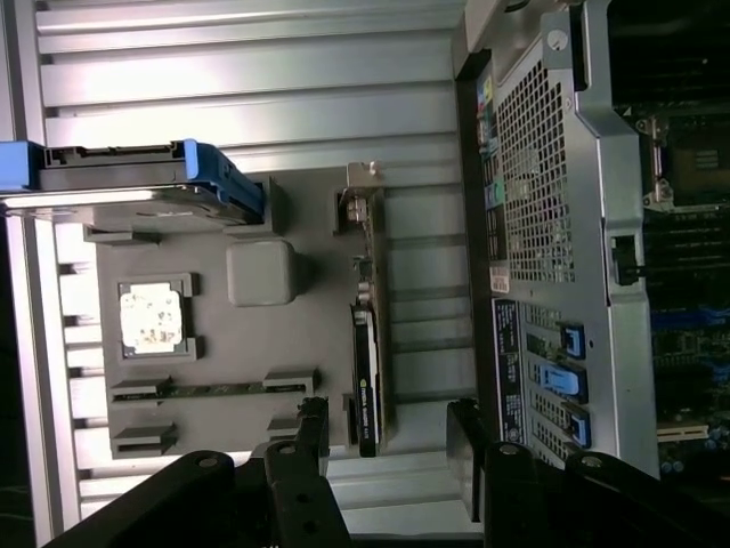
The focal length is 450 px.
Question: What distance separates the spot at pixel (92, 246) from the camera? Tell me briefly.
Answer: Around 34.2 cm.

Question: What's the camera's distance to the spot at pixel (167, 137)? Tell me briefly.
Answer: Around 34.2 cm.

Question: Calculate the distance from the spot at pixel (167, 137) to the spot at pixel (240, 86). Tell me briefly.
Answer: They're about 6.8 cm apart.

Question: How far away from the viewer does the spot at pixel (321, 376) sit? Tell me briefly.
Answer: 34.2 cm from the camera.

